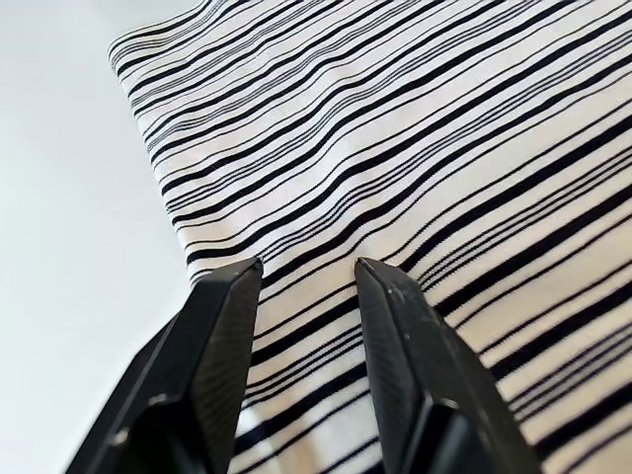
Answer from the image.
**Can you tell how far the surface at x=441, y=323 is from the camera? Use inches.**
Estimated at 2.5in.

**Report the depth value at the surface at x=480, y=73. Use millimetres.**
It's roughly 118mm from the lens.

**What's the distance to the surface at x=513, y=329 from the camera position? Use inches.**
That's 3.3in.

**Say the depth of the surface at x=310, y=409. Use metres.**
Around 0.088m.

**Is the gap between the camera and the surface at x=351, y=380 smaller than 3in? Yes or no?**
No.

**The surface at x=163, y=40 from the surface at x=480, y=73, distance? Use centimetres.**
~17.4cm

